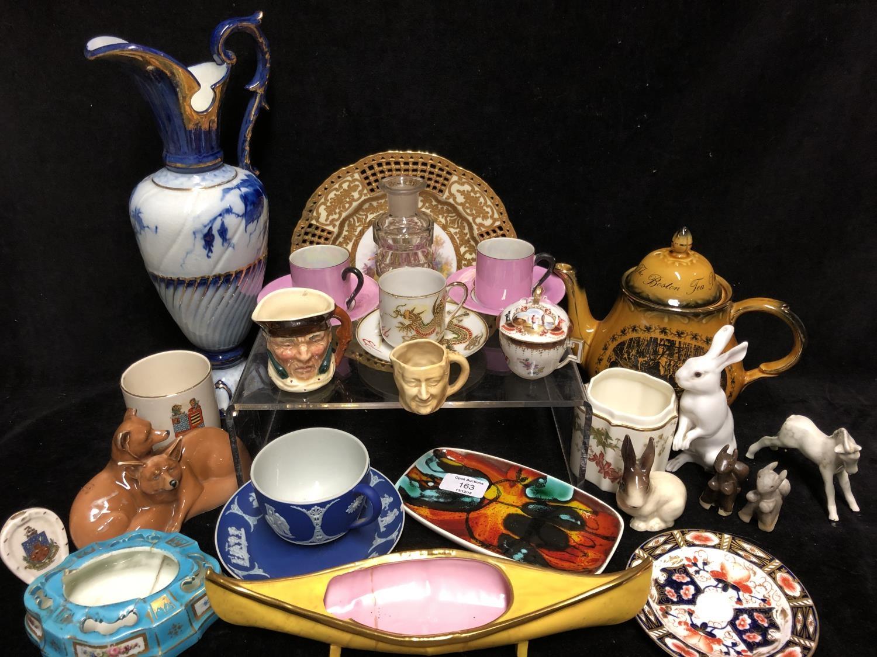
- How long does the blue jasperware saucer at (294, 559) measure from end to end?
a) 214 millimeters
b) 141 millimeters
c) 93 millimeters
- b
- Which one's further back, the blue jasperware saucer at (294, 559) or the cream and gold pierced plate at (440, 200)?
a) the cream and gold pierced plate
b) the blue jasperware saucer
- a
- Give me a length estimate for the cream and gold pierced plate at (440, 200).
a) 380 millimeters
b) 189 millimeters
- b
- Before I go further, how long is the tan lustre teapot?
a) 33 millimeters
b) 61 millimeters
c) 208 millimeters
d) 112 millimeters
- c
